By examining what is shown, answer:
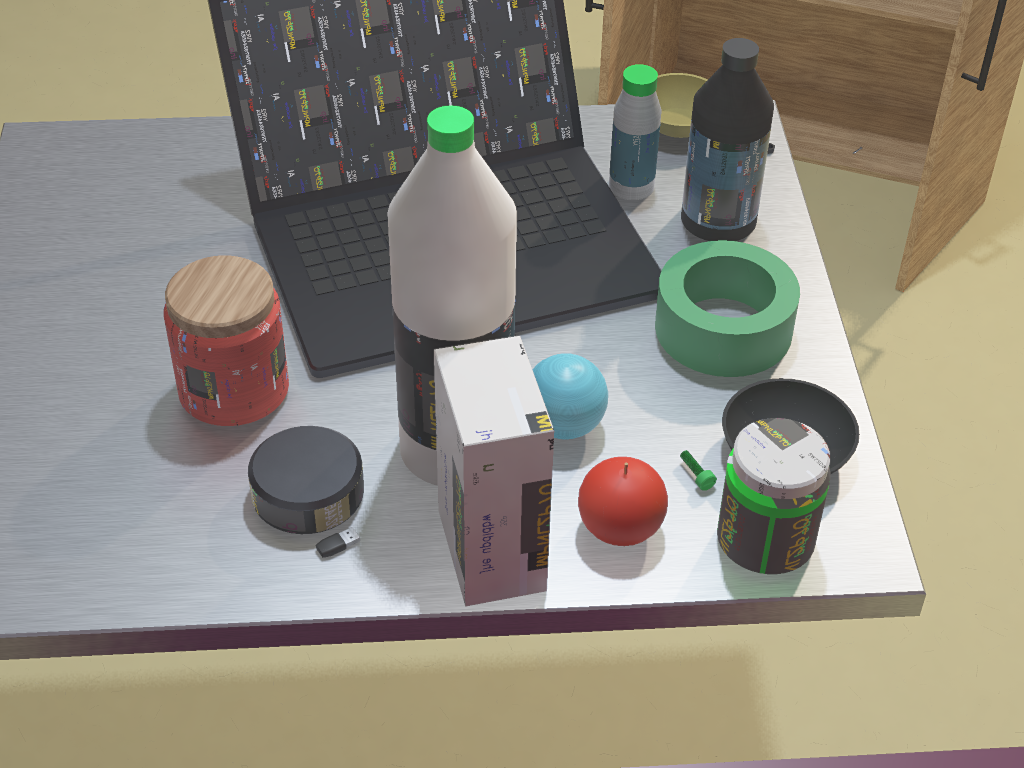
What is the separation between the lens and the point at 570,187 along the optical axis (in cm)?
150.1

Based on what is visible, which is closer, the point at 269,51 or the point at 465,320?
the point at 465,320

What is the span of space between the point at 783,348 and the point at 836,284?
1315 mm

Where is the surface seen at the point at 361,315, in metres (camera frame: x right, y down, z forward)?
(-0.125, -0.057, 1.378)

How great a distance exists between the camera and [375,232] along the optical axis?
1.453 metres

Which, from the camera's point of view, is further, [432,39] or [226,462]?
[432,39]

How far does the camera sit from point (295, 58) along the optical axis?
1448mm

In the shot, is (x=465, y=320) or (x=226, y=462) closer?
(x=465, y=320)

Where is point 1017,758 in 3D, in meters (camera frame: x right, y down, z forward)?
(0.278, 0.206, 0.911)

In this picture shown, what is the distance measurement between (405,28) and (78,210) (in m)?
0.337

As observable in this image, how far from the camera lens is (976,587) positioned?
2204 millimetres

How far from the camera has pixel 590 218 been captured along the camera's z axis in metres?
1.470

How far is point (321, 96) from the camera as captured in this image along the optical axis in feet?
4.799

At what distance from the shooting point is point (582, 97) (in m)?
2.980

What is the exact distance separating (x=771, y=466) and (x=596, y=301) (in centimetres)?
29.8

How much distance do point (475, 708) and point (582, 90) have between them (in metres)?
1.334

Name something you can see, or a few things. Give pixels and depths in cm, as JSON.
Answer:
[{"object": "can", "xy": [306, 479], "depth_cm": 121.8}, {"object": "jar", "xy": [774, 496], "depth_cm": 114.3}]

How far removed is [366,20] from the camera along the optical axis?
57.44 inches
